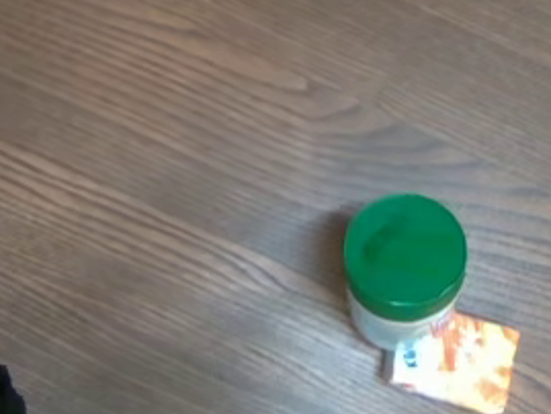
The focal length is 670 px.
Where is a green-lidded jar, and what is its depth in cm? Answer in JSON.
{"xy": [406, 238], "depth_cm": 35.5}
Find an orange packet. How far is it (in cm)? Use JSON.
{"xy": [451, 367], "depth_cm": 40.4}
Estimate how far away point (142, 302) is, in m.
0.408
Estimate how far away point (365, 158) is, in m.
0.454
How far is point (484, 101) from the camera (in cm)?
47.9
